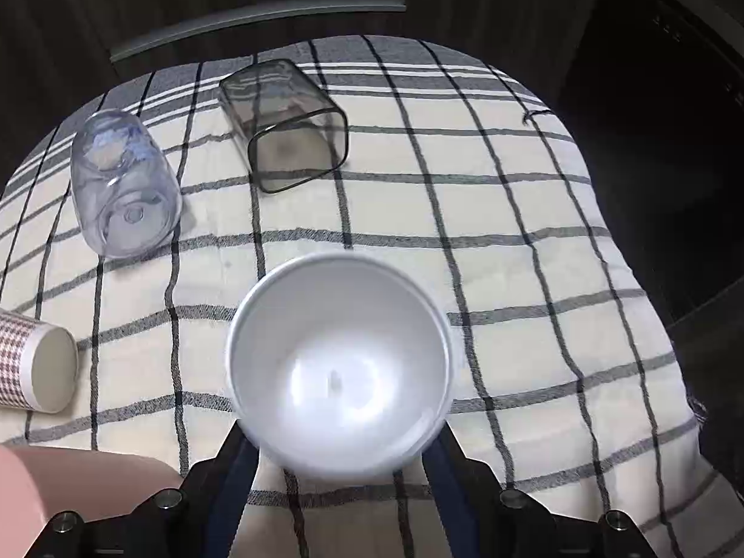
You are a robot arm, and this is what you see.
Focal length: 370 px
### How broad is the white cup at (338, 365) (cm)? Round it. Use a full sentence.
Edge to edge, the white cup at (338, 365) spans 6 cm.

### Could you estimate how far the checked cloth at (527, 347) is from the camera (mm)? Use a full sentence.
The camera sees the checked cloth at (527, 347) at a depth of 194 mm.

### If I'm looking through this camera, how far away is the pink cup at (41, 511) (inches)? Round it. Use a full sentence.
The z-distance from the camera to the pink cup at (41, 511) is 3 in.

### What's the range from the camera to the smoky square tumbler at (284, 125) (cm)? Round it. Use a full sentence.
In this image, the depth of the smoky square tumbler at (284, 125) is roughly 19 cm.

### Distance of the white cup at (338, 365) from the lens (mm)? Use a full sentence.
From where the picture was taken, the white cup at (338, 365) is about 98 mm away.

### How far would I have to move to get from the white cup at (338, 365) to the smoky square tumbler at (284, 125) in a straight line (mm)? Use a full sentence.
The distance from the white cup at (338, 365) to the smoky square tumbler at (284, 125) is 162 mm.

